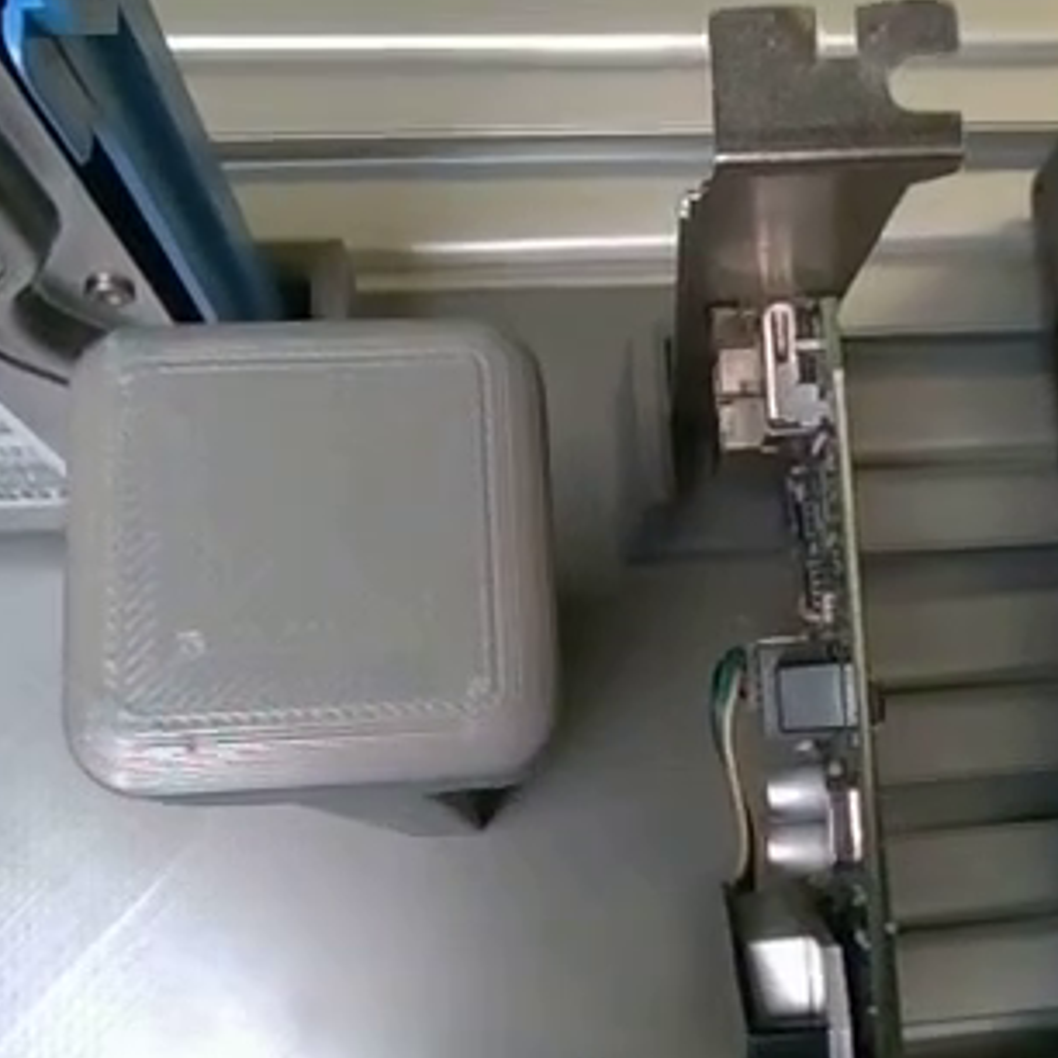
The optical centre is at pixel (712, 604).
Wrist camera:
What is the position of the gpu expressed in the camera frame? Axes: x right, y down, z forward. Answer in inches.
0.4, 0.7, 5.6

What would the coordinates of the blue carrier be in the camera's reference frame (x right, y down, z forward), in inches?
-2.0, -1.9, 5.0

